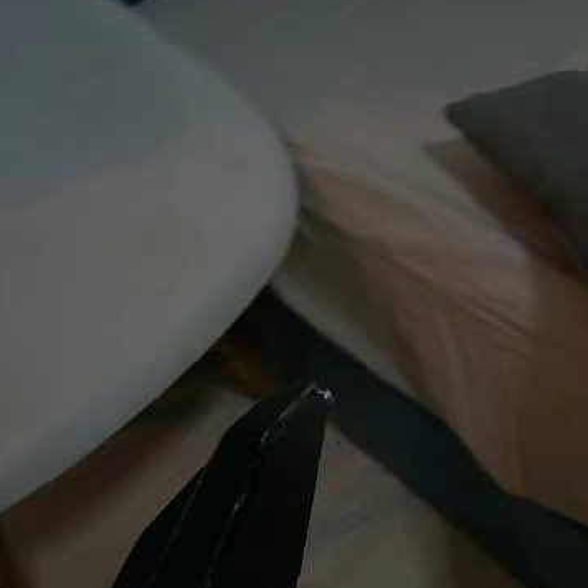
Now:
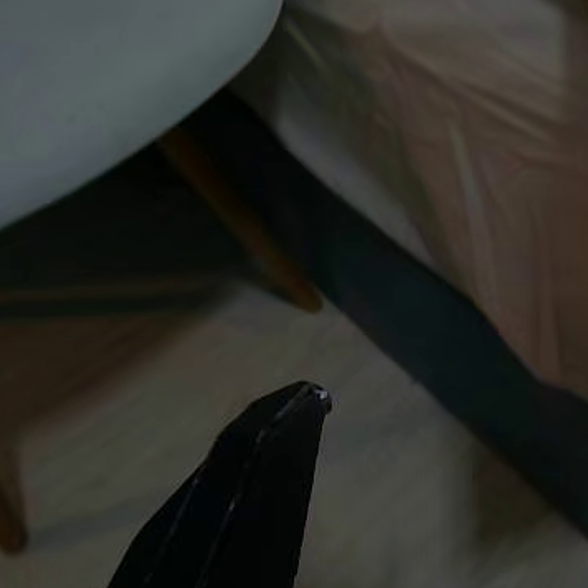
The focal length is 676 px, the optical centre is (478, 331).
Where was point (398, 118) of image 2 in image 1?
[391, 297]
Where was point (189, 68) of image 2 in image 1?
[235, 287]
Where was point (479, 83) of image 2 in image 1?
[462, 290]
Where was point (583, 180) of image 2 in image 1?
[544, 367]
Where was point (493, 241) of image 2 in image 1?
[469, 392]
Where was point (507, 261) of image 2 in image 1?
[482, 408]
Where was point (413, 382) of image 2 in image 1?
[386, 470]
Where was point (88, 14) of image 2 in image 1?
[153, 248]
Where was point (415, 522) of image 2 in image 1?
out of view
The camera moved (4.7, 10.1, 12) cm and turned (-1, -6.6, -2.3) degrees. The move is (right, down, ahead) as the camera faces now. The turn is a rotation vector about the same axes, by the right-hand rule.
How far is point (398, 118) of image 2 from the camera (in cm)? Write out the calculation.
Same point in image 1: (391, 297)
Lens distortion: small
Without the rotation = (391, 297) rotated by (1, 6.6, 2.3) degrees = (471, 284)
Shift in y = 284 - 118 = 166 px
Pixels from centre = 284 - 331 = -47 px
Depth = (focal length * move down - pixels from centre * move ahead) / shift = (676 * 10.1 - (-47) * 12) / 166 = (6827.6 - (-564)) / 166 = 7391.6 / 166 = 44.5 cm
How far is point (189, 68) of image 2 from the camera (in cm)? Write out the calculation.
Same point in image 1: (235, 287)
Lens distortion: small
Without the rotation = (235, 287) rotated by (1, 6.6, 2.3) degrees = (322, 269)
Shift in y = 269 - 68 = 201 px
Pixels from centre = 269 - 331 = -62 px
Depth = (focal length * move down - pixels from centre * move ahead) / shift = (676 * 10.1 - (-62) * 12) / 201 = (6827.6 - (-744)) / 201 = 7571.6 / 201 = 37.7 cm
